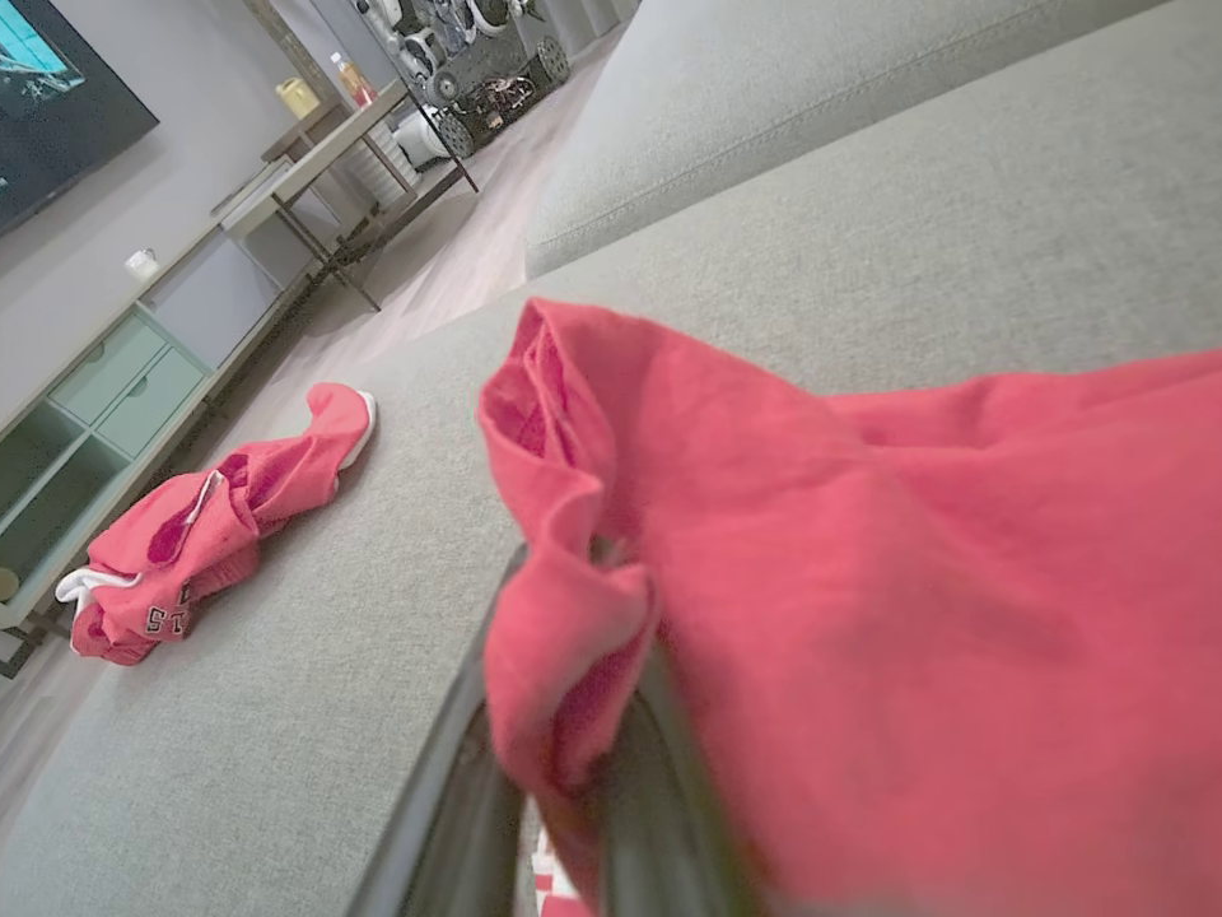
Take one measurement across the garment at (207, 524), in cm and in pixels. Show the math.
Real size ~ 23.2 cm
Edges: (74, 648), (353, 389)
Size in the image = sqrt((353 - 74)**2 + (648 - 389)**2) = 381 px
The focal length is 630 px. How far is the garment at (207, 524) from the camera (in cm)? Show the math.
Distance = focal length * real size / size in the image = 630 * 23.2 / 381 = 38.4 cm
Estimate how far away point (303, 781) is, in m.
0.236
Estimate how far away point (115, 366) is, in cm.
193.0
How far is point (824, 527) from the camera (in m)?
0.105
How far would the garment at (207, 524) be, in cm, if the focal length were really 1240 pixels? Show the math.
Distance = focal length * real size / size in the image = 1240 * 23.2 / 381 = 75.5 cm
